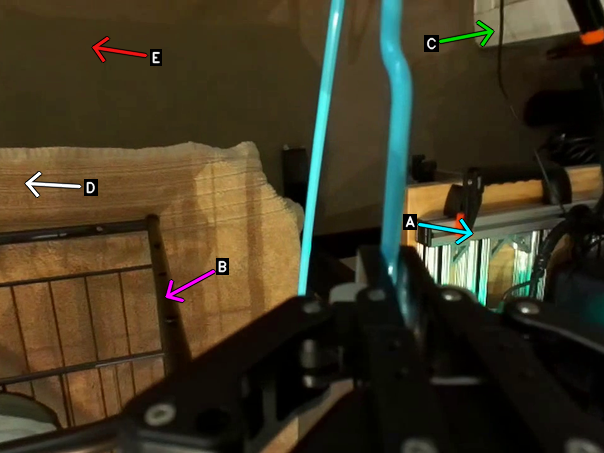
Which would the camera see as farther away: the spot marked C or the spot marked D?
spot marked C

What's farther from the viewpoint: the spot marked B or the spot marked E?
spot marked E

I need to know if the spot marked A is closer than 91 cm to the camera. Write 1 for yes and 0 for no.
1

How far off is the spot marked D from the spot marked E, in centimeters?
81.3

